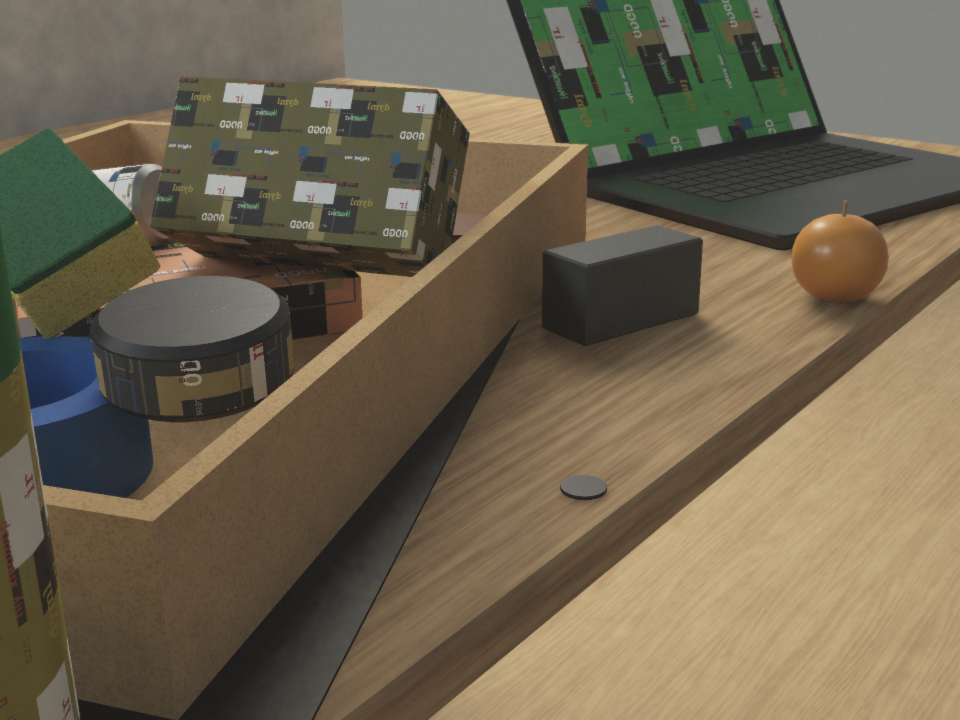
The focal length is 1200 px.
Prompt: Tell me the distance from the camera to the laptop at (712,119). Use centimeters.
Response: about 118.4 centimetres

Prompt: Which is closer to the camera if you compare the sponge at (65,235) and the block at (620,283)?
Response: the sponge

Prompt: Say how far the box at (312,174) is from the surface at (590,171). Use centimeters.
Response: about 45.3 centimetres

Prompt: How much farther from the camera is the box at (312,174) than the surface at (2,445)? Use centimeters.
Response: about 39.9 centimetres

